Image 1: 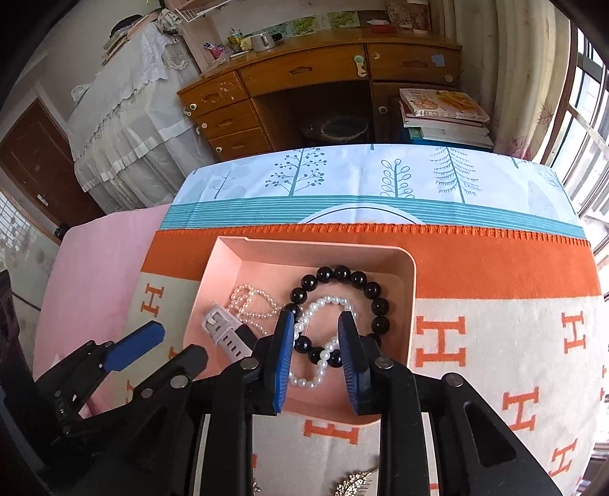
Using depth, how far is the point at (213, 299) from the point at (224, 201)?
Estimated: 16.6cm.

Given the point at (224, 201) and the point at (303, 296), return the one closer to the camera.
The point at (303, 296) is in front.

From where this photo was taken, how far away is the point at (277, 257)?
The point at (277, 257) sits about 22.0cm away.

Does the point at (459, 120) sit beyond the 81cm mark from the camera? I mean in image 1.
nope

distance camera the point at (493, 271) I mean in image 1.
Looks like 17.8cm.

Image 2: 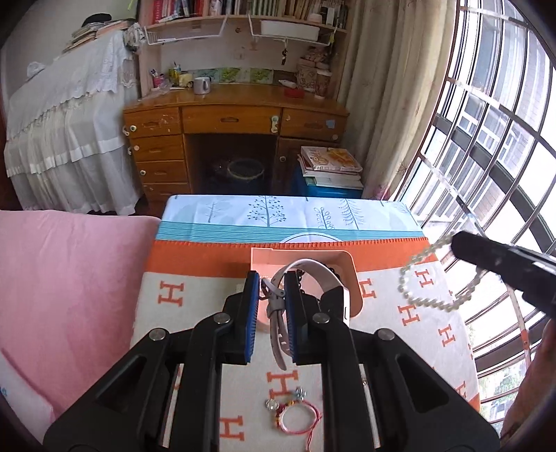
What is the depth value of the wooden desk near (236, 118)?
Close to 94.4cm.

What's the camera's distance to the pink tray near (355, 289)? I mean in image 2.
32.5cm or so.

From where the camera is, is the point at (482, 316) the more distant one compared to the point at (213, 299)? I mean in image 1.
nope

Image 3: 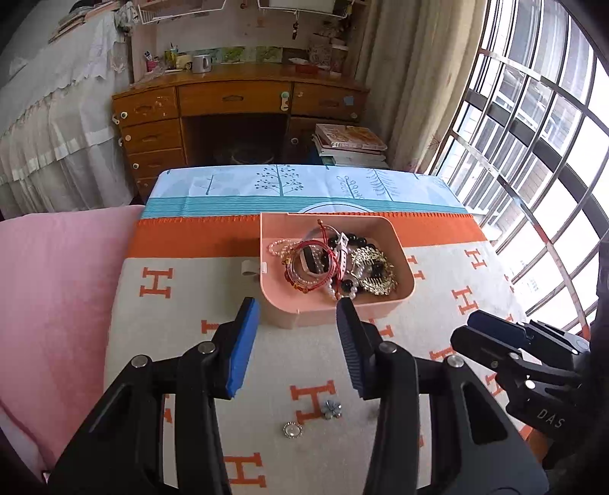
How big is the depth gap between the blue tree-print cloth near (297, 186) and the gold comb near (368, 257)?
My estimate is 11.0cm.

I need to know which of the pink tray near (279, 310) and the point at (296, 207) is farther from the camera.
The point at (296, 207) sits farther back.

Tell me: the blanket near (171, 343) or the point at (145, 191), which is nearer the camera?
The blanket near (171, 343) is closest.

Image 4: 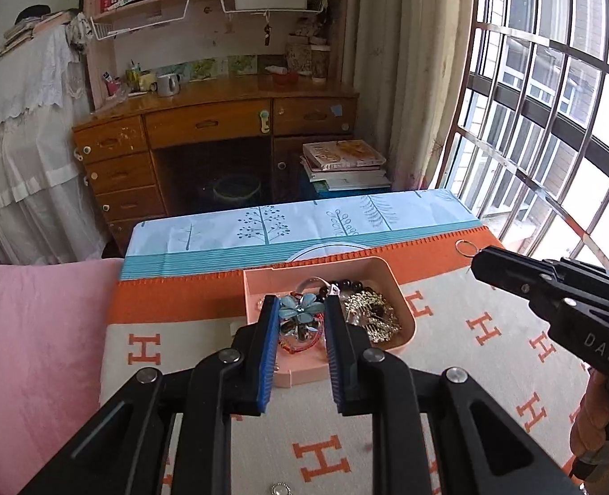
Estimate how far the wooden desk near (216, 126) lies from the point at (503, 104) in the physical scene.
Looks like 99.3cm.

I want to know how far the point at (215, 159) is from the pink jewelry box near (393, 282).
About 121.8cm apart.

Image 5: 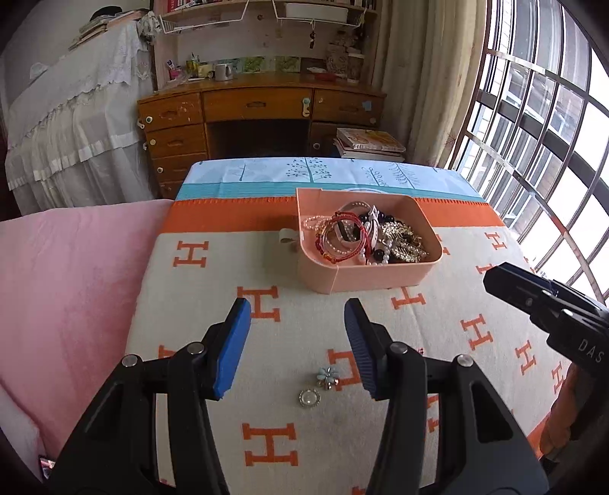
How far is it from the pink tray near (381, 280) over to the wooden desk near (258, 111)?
approx 95.2cm

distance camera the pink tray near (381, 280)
Estimated at 24.7cm.

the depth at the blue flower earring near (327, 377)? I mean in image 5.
Close to 19.0cm.

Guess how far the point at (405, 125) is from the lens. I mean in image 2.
Maybe 55.9cm.

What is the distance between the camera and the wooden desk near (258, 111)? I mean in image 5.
I'd estimate 92.2cm.

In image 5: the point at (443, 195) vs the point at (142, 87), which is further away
The point at (142, 87) is further away.

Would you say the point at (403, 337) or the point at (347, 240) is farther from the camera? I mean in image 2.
It would be the point at (347, 240).

